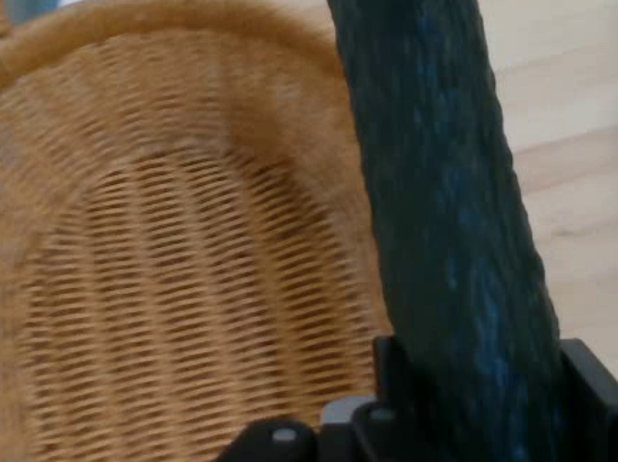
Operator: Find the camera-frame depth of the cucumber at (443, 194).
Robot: ~0.163 m
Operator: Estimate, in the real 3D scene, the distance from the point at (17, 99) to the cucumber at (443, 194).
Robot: ~0.326 m
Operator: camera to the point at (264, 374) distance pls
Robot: ~0.402 m
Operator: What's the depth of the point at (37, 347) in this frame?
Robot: ~0.425 m
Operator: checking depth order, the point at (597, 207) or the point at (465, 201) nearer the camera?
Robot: the point at (465, 201)
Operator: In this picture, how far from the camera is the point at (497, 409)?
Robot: ~0.153 m
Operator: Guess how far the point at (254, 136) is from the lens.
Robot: ~0.446 m
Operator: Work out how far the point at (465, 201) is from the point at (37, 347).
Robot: ~0.314 m
